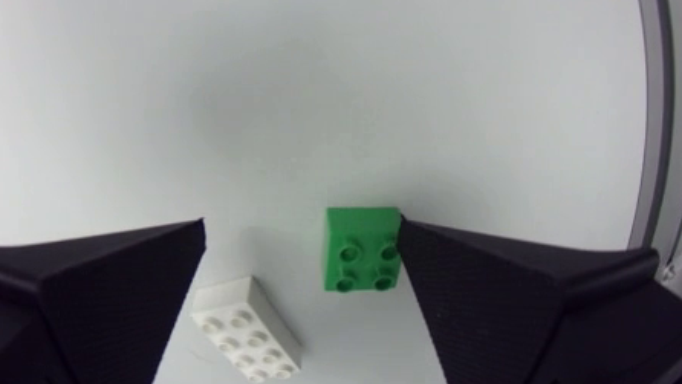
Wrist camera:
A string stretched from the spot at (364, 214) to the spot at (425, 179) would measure 3.1 centimetres.
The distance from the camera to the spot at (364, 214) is 14.4 centimetres.
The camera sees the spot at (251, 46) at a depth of 11.4 centimetres.
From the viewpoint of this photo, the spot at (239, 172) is 13.6 centimetres away.
